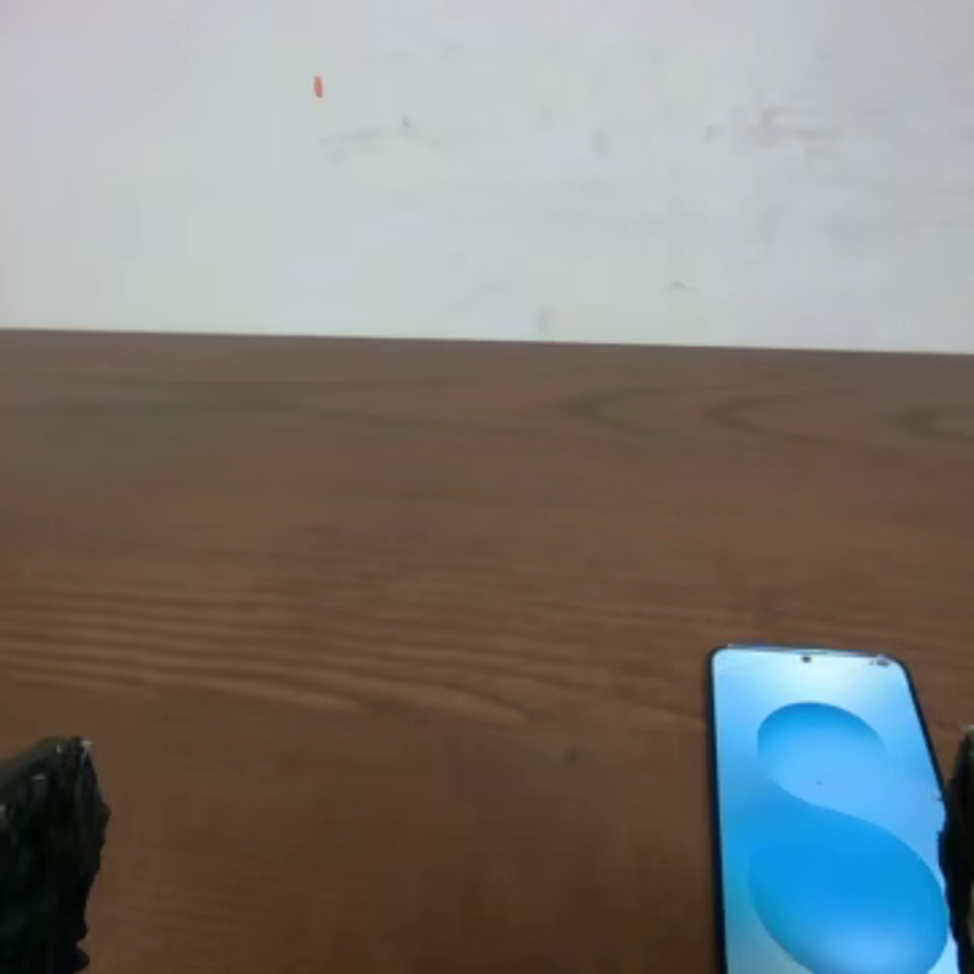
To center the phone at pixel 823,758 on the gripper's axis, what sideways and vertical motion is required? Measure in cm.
It's 9.5 centimetres right and 13.8 centimetres down.

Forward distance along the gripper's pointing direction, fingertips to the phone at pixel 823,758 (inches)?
The phone at pixel 823,758 is 6.0 inches ahead.

